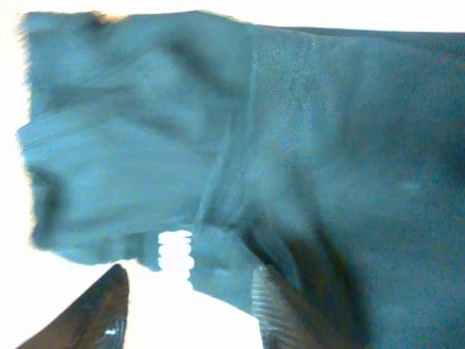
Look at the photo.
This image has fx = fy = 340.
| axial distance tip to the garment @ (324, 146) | 0.088m |
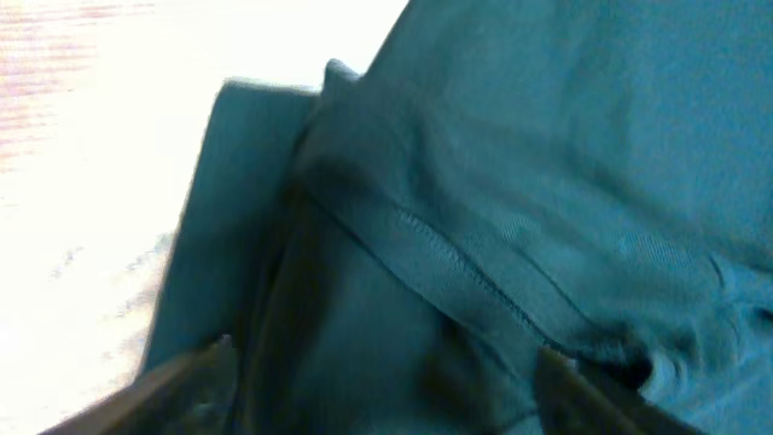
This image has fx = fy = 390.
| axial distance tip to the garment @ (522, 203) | 0.074m |
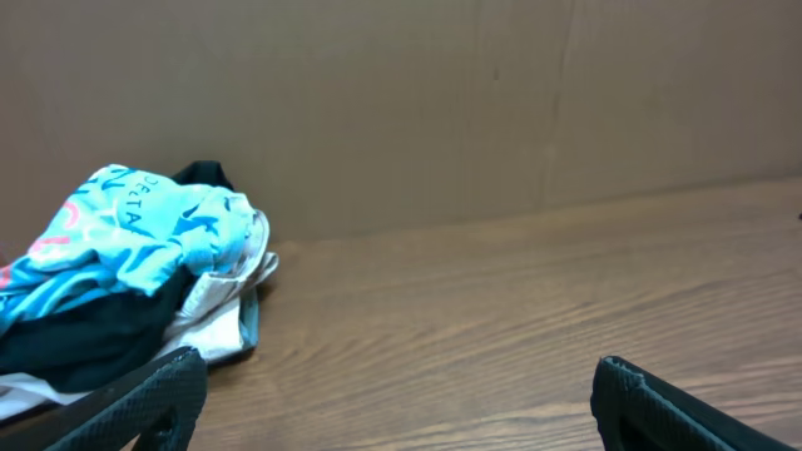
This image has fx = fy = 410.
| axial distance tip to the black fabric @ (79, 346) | 0.176m |
